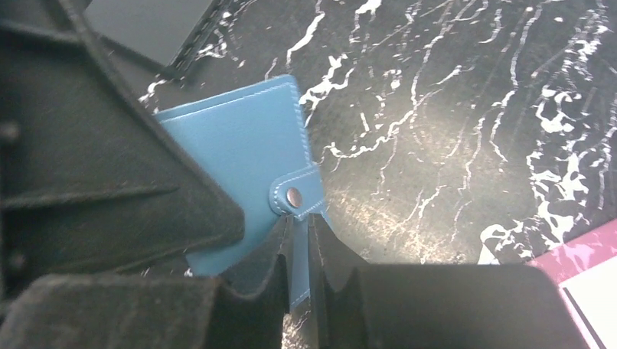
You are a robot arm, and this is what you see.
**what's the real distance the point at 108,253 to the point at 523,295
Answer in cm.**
roughly 9.9 cm

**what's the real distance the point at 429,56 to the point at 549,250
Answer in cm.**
roughly 18.9 cm

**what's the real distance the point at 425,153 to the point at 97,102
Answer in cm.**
roughly 24.6 cm

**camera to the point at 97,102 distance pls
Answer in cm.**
roughly 8.9 cm

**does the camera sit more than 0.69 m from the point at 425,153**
no

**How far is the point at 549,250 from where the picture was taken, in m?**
roughly 0.259 m

